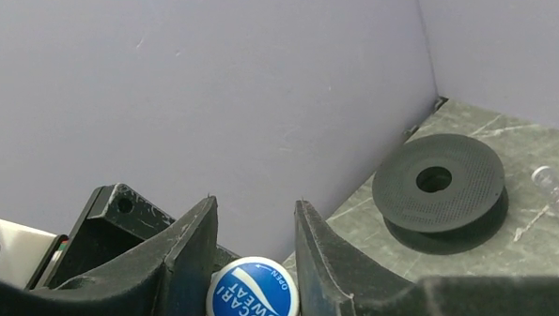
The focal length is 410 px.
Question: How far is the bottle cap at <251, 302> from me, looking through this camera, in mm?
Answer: 121

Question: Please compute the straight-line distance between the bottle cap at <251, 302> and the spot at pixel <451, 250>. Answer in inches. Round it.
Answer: 23

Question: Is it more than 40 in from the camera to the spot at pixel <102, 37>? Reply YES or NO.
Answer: NO

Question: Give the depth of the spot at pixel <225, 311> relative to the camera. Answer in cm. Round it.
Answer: 12

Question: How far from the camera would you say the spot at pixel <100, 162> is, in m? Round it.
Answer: 0.54

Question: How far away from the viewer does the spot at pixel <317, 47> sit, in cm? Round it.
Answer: 67

